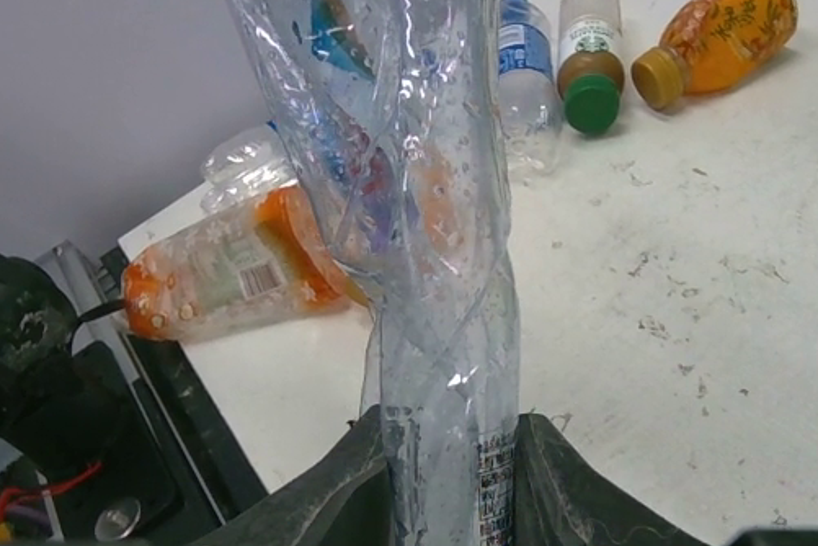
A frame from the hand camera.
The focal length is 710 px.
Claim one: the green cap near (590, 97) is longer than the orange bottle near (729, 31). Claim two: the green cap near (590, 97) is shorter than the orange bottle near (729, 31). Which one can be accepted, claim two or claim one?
claim two
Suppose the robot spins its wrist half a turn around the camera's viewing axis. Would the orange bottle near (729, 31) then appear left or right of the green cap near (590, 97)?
left
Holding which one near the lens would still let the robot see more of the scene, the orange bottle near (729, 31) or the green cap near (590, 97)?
the green cap
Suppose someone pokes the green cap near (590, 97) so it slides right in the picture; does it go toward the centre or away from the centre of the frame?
away from the centre
